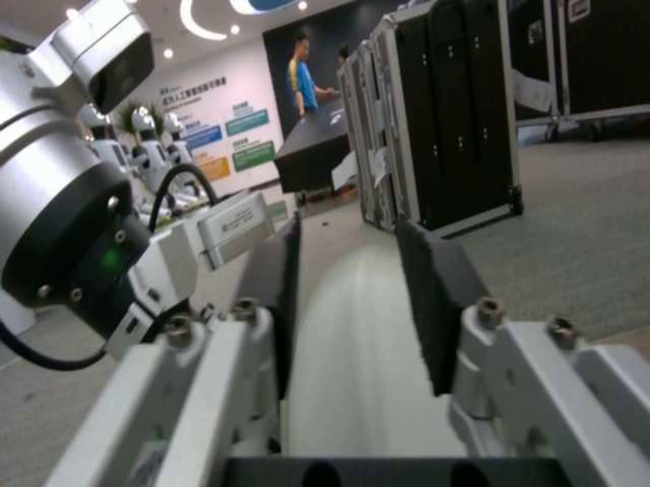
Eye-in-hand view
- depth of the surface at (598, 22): 2.1m
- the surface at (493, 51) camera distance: 1.4m
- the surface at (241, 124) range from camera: 6.1m
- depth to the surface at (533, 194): 1.6m
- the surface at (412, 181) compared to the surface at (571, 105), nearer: the surface at (412, 181)
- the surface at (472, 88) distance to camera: 1.4m
